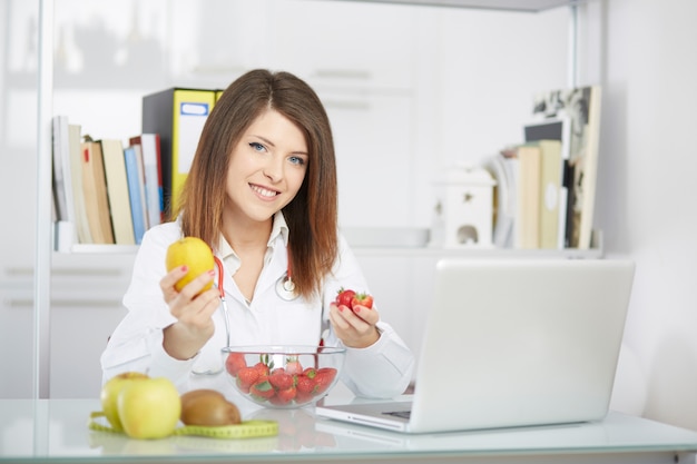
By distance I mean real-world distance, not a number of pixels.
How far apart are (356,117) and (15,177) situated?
1344 millimetres

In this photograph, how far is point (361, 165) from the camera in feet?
13.4

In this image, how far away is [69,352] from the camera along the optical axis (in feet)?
12.5

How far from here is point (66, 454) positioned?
45.4 inches

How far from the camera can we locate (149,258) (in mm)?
1992

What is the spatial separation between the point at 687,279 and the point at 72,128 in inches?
55.7

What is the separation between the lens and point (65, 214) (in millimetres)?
2277

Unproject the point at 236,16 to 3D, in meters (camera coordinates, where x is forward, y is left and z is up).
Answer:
(3.94, 0.44, 0.84)

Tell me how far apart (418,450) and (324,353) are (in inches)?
13.0

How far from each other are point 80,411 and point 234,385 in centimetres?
24

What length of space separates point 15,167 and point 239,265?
6.37 ft

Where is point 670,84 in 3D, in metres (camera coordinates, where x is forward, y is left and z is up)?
(2.31, -0.74, 0.34)

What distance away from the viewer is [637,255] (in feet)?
8.09

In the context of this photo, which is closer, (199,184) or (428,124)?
(199,184)

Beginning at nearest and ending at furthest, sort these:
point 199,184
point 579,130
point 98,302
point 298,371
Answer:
point 298,371 → point 199,184 → point 579,130 → point 98,302

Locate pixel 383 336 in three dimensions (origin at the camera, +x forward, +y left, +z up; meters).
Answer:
(1.88, -0.07, -0.19)

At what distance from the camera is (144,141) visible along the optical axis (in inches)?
92.6

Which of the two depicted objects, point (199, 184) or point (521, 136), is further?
point (521, 136)

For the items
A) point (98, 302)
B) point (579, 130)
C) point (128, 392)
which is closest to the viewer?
point (128, 392)

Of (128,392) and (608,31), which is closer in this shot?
(128,392)

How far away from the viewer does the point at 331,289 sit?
2.17 metres

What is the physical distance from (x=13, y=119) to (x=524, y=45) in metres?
2.10

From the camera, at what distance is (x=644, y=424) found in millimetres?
1530
